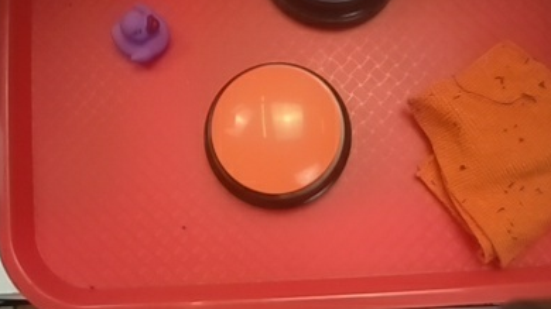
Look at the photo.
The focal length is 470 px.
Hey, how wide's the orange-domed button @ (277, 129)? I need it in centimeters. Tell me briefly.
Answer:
The orange-domed button @ (277, 129) is approximately 8.1 cm in width.
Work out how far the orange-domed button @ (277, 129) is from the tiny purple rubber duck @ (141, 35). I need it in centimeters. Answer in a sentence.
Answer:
Measured in 3D, the distance from the orange-domed button @ (277, 129) to the tiny purple rubber duck @ (141, 35) is 10.0 cm.
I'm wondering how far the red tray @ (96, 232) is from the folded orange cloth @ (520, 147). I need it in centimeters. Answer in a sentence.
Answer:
The Euclidean distance from the folded orange cloth @ (520, 147) to the red tray @ (96, 232) measures 25.8 cm.
